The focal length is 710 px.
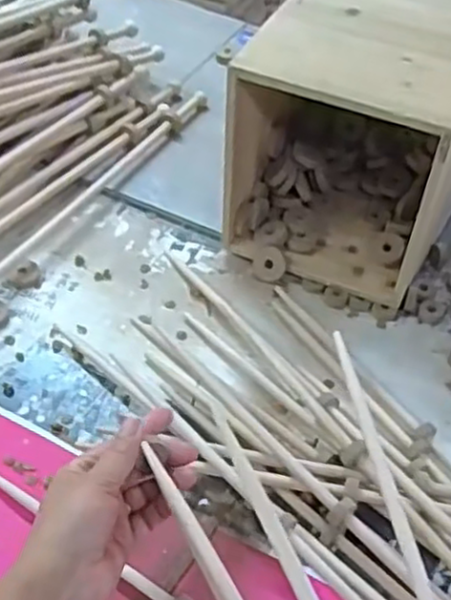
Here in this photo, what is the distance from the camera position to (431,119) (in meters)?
0.614

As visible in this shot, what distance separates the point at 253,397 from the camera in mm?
662

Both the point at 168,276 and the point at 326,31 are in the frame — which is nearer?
the point at 326,31

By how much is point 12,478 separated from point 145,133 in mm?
470

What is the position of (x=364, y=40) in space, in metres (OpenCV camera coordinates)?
(0.121, -0.217, 0.685)

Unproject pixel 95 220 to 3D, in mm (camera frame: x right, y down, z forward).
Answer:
(-145, -81, 830)

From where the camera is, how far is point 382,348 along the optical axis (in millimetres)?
715

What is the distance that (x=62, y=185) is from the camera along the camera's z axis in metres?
0.840

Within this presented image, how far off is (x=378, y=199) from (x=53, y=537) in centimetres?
56.4

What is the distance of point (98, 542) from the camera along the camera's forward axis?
413 mm

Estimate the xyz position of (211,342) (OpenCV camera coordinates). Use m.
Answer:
(-0.014, 0.045, 0.707)

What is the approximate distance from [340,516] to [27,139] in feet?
1.825

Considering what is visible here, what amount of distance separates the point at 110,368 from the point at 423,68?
37.6cm

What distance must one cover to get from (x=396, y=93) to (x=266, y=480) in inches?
13.21

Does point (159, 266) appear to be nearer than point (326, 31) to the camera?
No

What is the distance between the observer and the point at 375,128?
2.733 ft

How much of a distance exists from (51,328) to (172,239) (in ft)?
0.584

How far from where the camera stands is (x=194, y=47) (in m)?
1.034

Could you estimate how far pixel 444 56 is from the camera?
66.3cm

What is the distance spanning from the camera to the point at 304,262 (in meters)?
0.766
